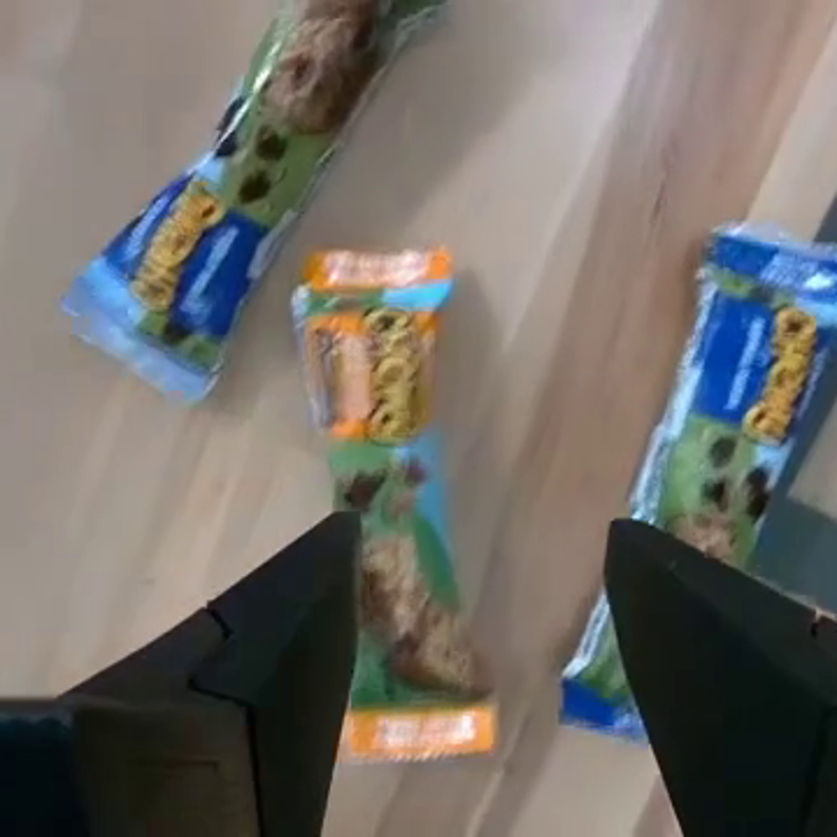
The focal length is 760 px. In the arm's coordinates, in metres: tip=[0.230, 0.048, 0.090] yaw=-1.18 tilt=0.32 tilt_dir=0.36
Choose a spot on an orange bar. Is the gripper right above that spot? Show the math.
Orange bar: at (387, 487)
Where the gripper would land: (465, 479)
Error right in the picture ≈ -0.022 m
Error up in the picture ≈ 0.000 m
Picture right, in the arm's axes = (cos(yaw), sin(yaw)) = (cos(-1.18), sin(-1.18)) = (0.381, -0.925)
Picture up, in the arm's axes = (-sin(yaw), cos(yaw)) = (0.925, 0.381)
Move = error right × picture right + error up × picture up = -0.022 × (0.381, -0.925) + 0.000 × (0.925, 0.381) = (-0.008, 0.020) m
Target = tip + move = (0.230, 0.048) + (-0.008, 0.020) = (0.222, 0.068) m
Distance to move = √((-0.008)² + 0.020²) = 0.022 m
Lined up (within 0.02 m)? 0.022 ≥ 0.02, so no
